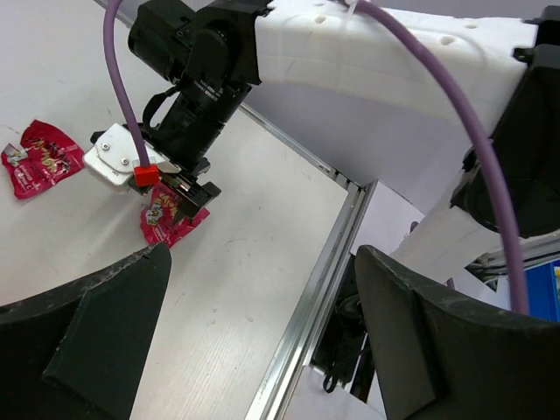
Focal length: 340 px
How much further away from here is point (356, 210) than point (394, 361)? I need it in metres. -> 0.567 m
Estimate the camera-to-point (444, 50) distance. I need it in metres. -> 0.211 m
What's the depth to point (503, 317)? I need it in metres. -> 0.069 m
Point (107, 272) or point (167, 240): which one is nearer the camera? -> point (107, 272)
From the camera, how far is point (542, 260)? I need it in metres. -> 0.632 m
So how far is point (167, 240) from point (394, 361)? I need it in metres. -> 0.417 m
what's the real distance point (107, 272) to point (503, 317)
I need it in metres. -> 0.105 m
